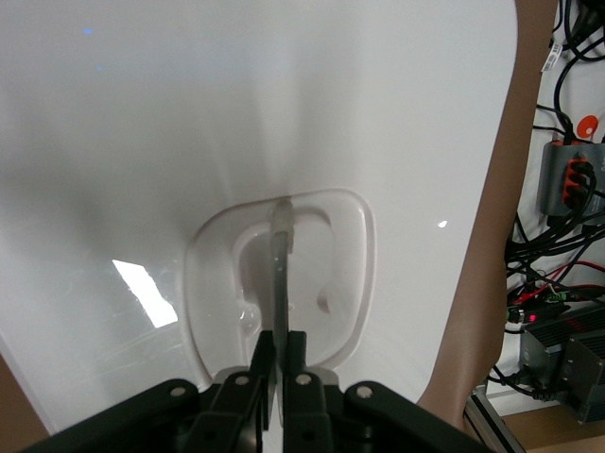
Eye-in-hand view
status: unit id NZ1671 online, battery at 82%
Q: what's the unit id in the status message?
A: NZ1671
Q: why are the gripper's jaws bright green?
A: they aren't green, they're black
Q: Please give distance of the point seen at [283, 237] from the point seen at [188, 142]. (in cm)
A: 6.7 cm
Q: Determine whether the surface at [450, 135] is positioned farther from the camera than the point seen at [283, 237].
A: Yes
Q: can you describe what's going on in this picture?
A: a black gripper is reaching over a shiny white surface, with its jaws around a thin, pale upright piece. behind that piece is a clear or whitish rounded shape that looks like plastic. off to the right, past a brown edge, there's a jumble of black cables and grey and black electronics boxes.
